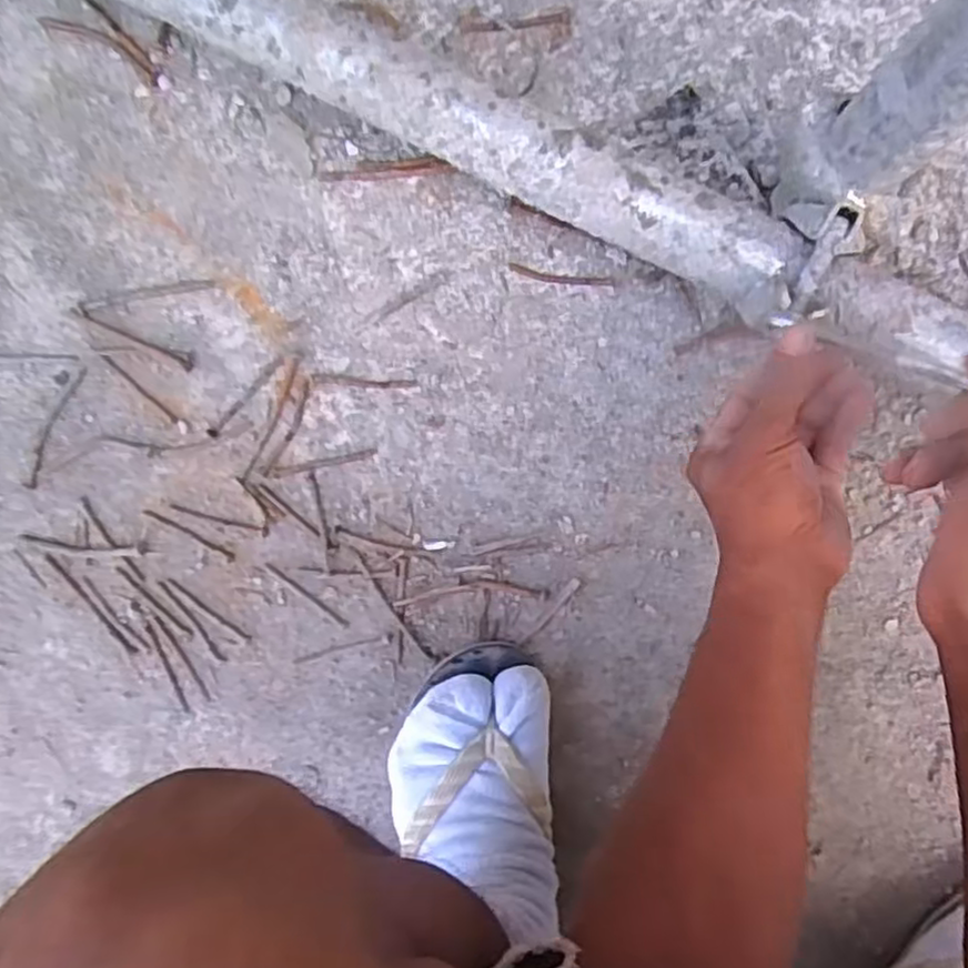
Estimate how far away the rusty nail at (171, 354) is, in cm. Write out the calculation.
Endpoints: (77, 307), (193, 366)
Actual span ≈ 9.2 cm
Span in pixels = √((193 − 77)² + (366 − 307)²) = 130 px
Focal length ≈ 770 px
Depth = focal length × actual span ÷ span in pixels = 770 × 9.2 ÷ 130 = 54.5 cm
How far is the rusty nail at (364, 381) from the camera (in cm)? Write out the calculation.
Endpoints: (310, 377), (416, 386)
Actual span ≈ 7.4 cm
Span in pixels = √((416 − 310)² + (386 − 377)²) = 106 px
Depth = focal length × actual span ÷ span in pixels = 770 × 7.4 ÷ 106 = 53.8 cm
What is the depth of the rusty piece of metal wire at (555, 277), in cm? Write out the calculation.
Endpoints: (509, 270), (615, 285)
Actual span ≈ 7.1 cm
Span in pixels = √((615 − 509)² + (285 − 270)²) = 107 px
Depth = focal length × actual span ÷ span in pixels = 770 × 7.1 ÷ 107 = 51.1 cm
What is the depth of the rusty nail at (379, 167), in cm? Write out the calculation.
Endpoints: (318, 178), (449, 163)
Actual span ≈ 9.0 cm
Span in pixels = √((449 − 318)² + (178 − 163)²) = 132 px
Depth = focal length × actual span ÷ span in pixels = 770 × 9.0 ÷ 132 = 52.5 cm
